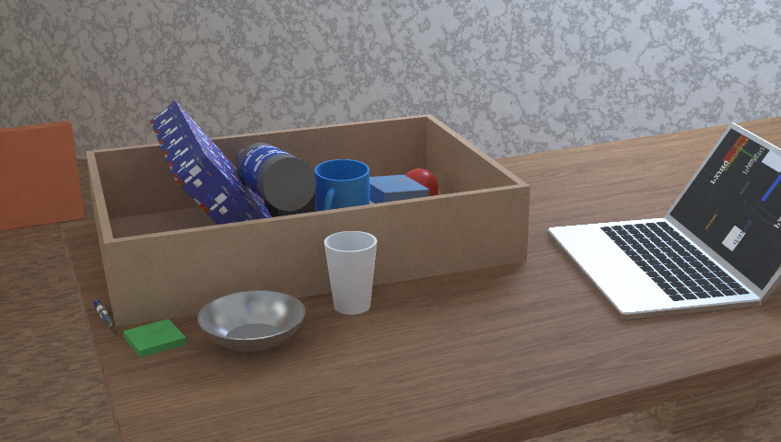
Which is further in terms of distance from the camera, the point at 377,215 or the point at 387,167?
the point at 387,167

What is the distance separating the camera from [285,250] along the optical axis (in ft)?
4.431

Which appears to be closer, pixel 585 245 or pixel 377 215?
pixel 377 215

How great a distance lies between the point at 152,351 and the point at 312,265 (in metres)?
0.252

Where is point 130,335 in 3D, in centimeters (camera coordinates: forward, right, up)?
(126.7, -33.2, -14.6)

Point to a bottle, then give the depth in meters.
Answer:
(276, 176), 1.378 meters

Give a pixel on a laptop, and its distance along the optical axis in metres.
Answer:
[693,239], 1.521 metres

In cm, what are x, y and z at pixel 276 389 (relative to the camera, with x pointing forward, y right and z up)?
(116.2, -13.3, -19.8)

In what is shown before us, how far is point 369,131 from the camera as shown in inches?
69.02

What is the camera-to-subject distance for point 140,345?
1.242m

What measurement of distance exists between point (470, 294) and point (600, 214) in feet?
1.245

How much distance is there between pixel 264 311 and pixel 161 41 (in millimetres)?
3293

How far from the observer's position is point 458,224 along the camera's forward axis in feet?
4.680

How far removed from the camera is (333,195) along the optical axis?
4.764 feet

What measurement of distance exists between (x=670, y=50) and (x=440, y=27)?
2.830 feet

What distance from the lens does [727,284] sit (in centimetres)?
138.2

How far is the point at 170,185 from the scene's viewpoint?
1669mm

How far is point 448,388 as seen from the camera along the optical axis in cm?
116.2

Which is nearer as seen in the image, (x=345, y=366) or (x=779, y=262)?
(x=345, y=366)
